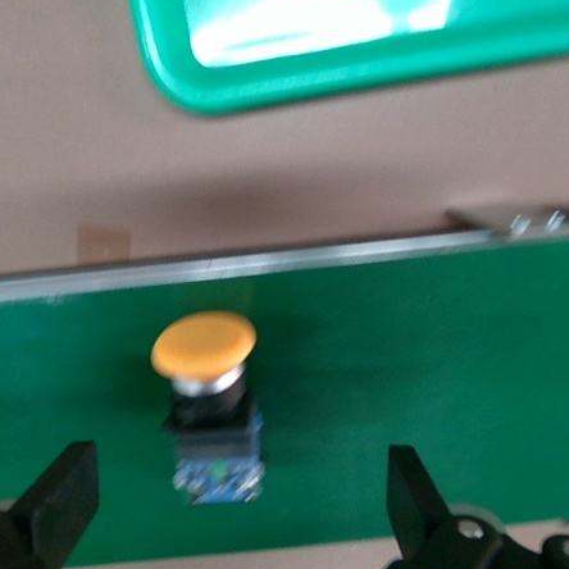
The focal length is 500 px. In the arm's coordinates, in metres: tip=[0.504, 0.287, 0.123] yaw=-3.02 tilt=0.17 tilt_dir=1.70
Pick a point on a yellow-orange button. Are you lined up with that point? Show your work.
Yellow-orange button: at (204, 345)
Going straight down, the gripper lands at: (253, 378)
Error right in the image ≈ -0.018 m
Error up in the image ≈ 0.024 m
Image right, in the arm's axes = (cos(yaw), sin(yaw)) = (cos(-3.02), sin(-3.02)) = (-0.993, -0.121)
Image up, in the arm's axes = (-sin(yaw), cos(yaw)) = (0.121, -0.993)
Move = error right · image right + error up · image up = -0.018 · (-0.993, -0.121) + 0.024 · (0.121, -0.993) = (0.021, -0.022) m
New position = tip + move = (0.504, 0.287) + (0.021, -0.022) = (0.525, 0.265) m
Length of the move = √(0.021² + (-0.022)²) = 0.030 m
Lined up (within 0.02 m)? 0.030 ≥ 0.02, so no
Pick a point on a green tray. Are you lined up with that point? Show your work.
Green tray: at (232, 37)
Going straight down, the gripper lands at: (253, 378)
Error right in the image ≈ -0.009 m
Error up in the image ≈ 0.149 m
Image right, in the arm's axes = (cos(yaw), sin(yaw)) = (cos(-3.02), sin(-3.02)) = (-0.993, -0.121)
Image up, in the arm's axes = (-sin(yaw), cos(yaw)) = (0.121, -0.993)
Move = error right · image right + error up · image up = -0.009 · (-0.993, -0.121) + 0.149 · (0.121, -0.993) = (0.027, -0.147) m
New position = tip + move = (0.504, 0.287) + (0.027, -0.147) = (0.531, 0.140) m
Length of the move = √(0.027² + (-0.147)²) = 0.149 m
Lined up (within 0.02 m)? 0.149 ≥ 0.02, so no
